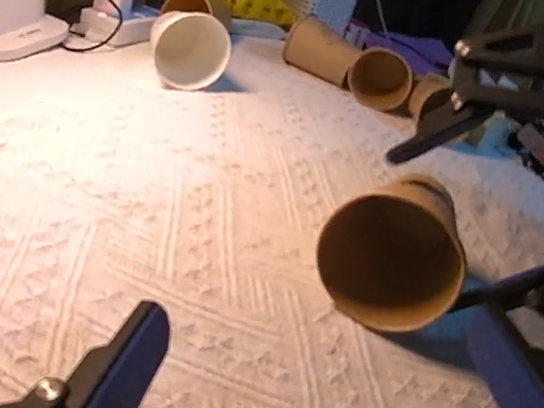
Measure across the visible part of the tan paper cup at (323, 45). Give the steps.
Actual size ≈ 6.0 cm
Edge pixels: (309, 73), (332, 29)
Apparent size = √((332 - 309)² + (73 - 29)²) = 50 px
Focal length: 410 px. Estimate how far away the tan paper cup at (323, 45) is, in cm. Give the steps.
Depth = focal length · actual size / apparent size = 410 · 6.0 / 50 = 49.2 cm
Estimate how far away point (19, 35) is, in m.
0.293
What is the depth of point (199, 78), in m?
0.352
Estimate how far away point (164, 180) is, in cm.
23.5
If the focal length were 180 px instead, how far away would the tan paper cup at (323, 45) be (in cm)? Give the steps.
Depth = focal length · actual size / apparent size = 180 · 6.0 / 50 = 21.6 cm
